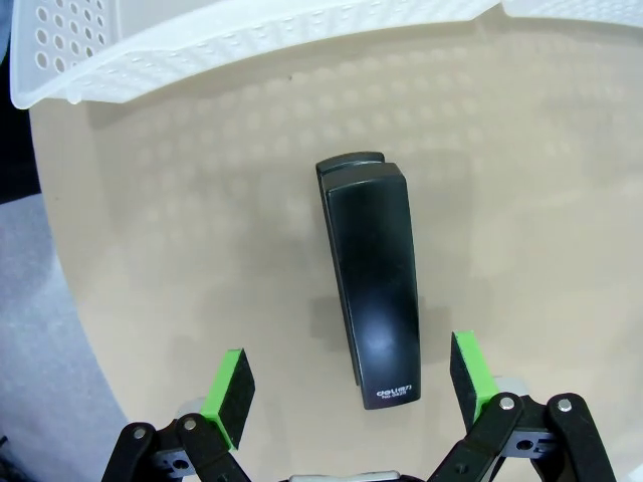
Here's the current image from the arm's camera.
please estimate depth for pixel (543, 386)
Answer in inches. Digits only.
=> 7.8
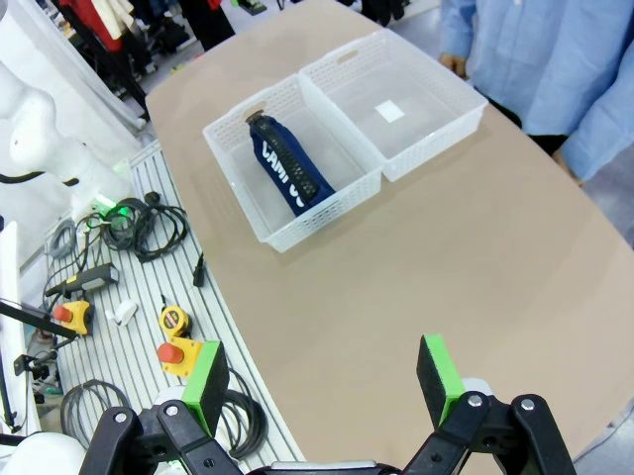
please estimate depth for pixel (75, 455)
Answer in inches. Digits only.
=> 18.6
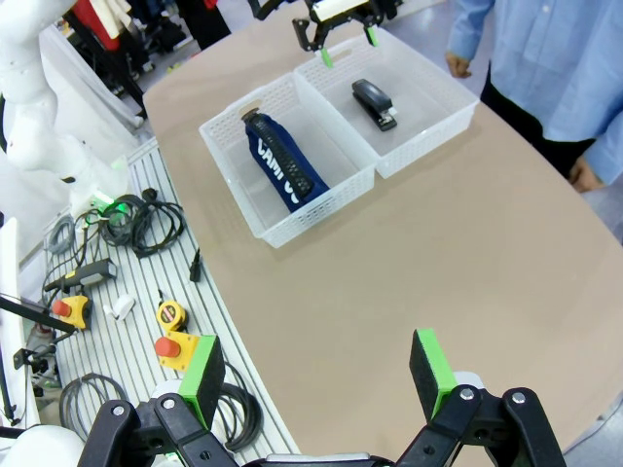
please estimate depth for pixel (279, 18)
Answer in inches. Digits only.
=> 34.3
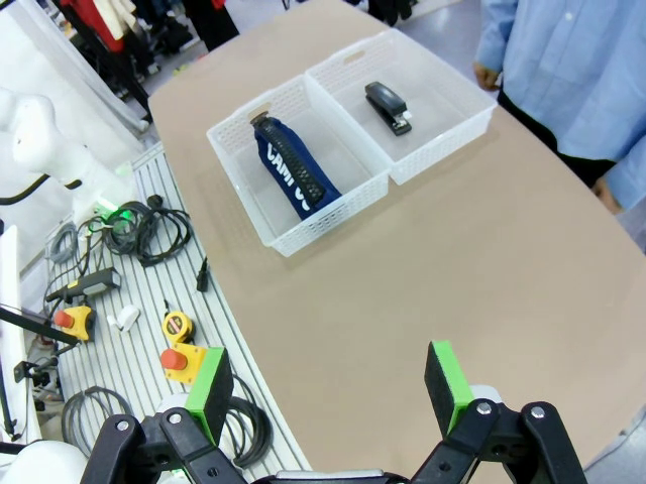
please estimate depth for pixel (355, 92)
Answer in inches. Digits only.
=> 26.9
